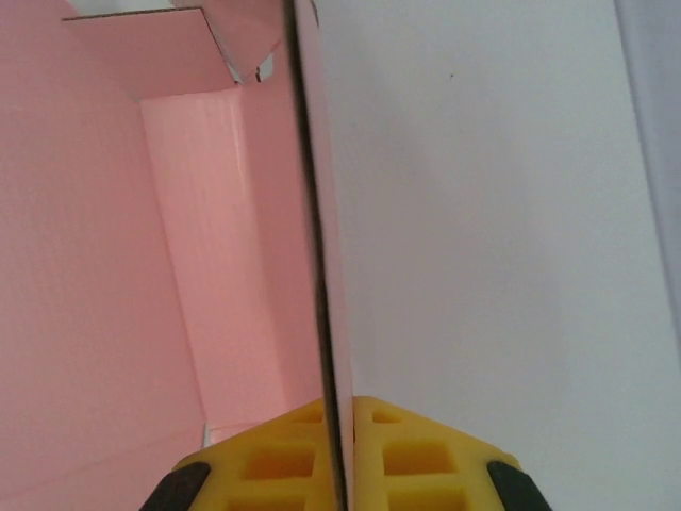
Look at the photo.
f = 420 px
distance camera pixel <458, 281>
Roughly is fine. 25 cm.
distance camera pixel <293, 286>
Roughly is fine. I'd estimate 19 cm.
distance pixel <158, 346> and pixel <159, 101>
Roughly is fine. About 10 cm.
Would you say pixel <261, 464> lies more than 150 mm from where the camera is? Nope.
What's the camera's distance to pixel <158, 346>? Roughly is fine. That's 18 cm.
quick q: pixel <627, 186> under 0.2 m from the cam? Nope.
